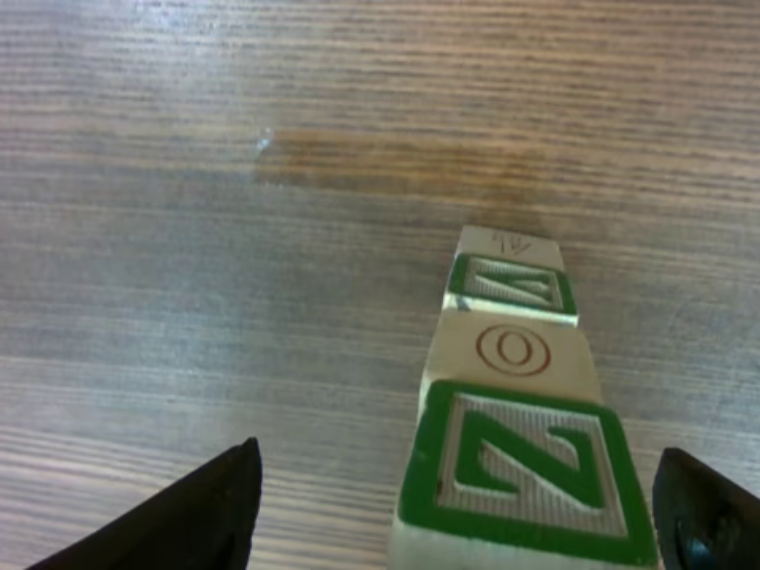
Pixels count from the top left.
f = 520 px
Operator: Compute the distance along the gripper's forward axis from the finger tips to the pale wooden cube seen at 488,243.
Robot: 71 mm
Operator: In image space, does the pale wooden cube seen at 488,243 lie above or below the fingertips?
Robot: above
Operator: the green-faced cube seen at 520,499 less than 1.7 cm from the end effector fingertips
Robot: nope
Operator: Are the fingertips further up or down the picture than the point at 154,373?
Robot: down
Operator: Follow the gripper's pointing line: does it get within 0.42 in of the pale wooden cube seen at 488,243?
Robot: nope
